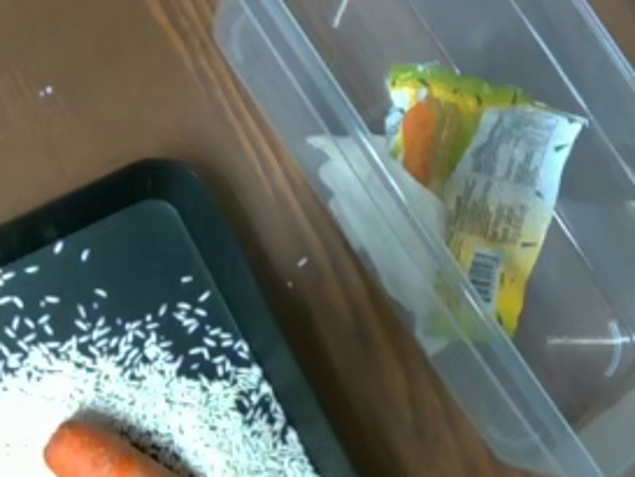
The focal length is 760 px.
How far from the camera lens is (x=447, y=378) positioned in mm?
403

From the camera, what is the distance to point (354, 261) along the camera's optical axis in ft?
1.338

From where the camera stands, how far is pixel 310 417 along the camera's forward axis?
0.376 m

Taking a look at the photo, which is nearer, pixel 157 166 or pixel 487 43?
pixel 157 166

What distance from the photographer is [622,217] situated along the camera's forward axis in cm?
40.6

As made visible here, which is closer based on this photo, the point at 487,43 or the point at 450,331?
the point at 450,331

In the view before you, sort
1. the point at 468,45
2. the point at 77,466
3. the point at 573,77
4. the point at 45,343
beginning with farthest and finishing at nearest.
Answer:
1. the point at 468,45
2. the point at 573,77
3. the point at 45,343
4. the point at 77,466

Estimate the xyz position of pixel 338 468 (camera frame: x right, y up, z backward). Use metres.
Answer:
(0.010, -0.115, -0.375)

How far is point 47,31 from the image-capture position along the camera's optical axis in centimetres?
38.4

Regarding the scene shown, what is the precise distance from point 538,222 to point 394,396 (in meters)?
0.117

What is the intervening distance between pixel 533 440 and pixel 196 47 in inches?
10.26

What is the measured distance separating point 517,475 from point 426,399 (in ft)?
0.216

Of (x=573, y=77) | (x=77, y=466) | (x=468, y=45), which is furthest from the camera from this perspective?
(x=468, y=45)

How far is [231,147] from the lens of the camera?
1.314 feet

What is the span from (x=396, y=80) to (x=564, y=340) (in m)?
0.179

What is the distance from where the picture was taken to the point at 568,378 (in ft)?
1.409

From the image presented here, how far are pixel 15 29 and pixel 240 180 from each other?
139 millimetres

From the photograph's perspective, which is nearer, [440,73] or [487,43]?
[440,73]

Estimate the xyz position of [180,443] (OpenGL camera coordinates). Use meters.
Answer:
(-0.067, -0.099, -0.360)

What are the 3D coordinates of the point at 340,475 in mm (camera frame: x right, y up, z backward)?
(11, -118, -375)

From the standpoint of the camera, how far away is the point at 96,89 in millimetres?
385

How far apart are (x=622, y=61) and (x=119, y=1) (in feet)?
0.830

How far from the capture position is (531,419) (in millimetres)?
335
